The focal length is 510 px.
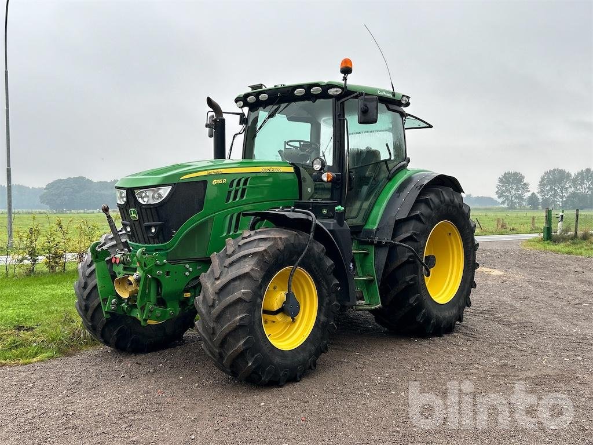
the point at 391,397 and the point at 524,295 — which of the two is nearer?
the point at 391,397

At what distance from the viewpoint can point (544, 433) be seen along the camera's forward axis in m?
3.42

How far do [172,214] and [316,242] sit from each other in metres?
1.30

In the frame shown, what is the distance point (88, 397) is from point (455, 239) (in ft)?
14.9

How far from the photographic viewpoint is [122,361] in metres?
5.05

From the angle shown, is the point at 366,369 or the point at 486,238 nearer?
the point at 366,369

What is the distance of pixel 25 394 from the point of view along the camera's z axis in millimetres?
4262

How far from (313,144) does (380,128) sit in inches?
42.2

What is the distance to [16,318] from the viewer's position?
255 inches

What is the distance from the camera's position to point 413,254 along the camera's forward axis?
18.0ft

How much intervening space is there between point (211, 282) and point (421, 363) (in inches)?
87.7

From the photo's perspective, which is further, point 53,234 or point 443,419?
point 53,234

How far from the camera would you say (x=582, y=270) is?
1137 centimetres

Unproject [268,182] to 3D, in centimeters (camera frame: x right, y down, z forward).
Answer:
(-27, -40, 500)

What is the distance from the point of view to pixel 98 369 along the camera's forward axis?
4859 millimetres

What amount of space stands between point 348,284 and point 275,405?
1.45 m

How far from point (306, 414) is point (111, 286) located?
2160 millimetres

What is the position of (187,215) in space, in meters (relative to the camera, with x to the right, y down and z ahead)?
(-0.97, -0.06, 4.53)

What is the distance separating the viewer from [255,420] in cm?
361

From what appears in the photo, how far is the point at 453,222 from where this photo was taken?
6273mm

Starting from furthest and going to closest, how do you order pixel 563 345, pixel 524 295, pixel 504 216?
1. pixel 504 216
2. pixel 524 295
3. pixel 563 345

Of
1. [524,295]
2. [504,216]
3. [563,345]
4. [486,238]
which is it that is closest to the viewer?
[563,345]

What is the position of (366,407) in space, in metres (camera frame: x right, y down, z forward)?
(0.53, 1.39, 3.84)
